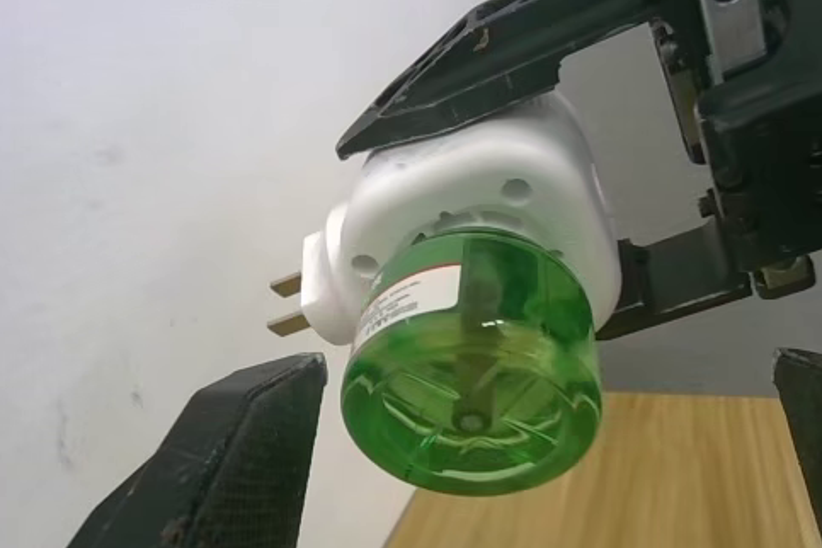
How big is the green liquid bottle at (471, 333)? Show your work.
Physical size ≈ 4.5 cm
Opposite edges: (471, 230), (471, 494)
Size in pixels = 494 - 230 = 264 px
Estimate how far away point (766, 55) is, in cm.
10.6
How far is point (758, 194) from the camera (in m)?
0.11
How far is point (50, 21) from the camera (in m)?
0.20
